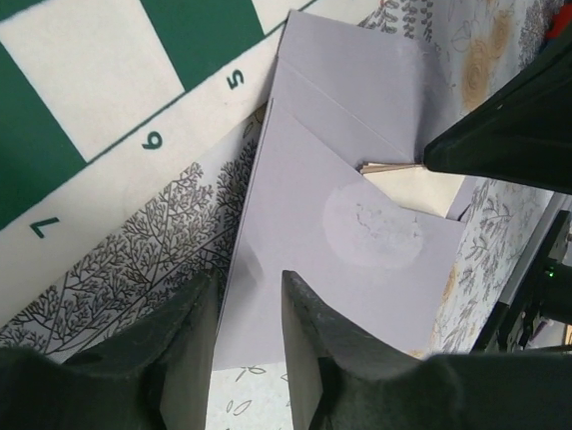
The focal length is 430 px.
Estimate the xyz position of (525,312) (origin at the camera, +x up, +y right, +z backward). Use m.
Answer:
(-0.103, 0.252, -0.470)

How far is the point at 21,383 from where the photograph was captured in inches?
1.23

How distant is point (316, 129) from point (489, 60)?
184mm

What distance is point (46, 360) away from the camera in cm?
3.5

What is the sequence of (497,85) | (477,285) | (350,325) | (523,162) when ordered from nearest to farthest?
1. (350,325)
2. (523,162)
3. (497,85)
4. (477,285)

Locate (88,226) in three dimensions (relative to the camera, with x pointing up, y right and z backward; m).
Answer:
(-0.003, -0.054, -0.114)

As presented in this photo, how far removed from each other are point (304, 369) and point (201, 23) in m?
0.103

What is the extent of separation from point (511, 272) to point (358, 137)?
0.322 m

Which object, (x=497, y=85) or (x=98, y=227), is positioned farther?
(x=497, y=85)

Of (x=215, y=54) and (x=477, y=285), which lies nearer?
(x=215, y=54)

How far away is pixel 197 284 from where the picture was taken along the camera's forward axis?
0.123m

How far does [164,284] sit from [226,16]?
87mm

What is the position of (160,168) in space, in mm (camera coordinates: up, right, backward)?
(14, -38, -127)

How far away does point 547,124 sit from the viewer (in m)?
0.211

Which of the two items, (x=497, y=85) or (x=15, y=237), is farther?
(x=497, y=85)

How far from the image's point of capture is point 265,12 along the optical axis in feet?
0.478

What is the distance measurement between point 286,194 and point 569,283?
0.429 metres

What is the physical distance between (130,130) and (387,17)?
0.139 meters

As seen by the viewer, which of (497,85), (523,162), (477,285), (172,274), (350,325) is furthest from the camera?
(477,285)

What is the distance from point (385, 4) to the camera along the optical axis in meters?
0.196

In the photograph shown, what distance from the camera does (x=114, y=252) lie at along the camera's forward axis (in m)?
0.122

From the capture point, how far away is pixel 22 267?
103mm

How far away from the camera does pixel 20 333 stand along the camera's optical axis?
10.6 centimetres
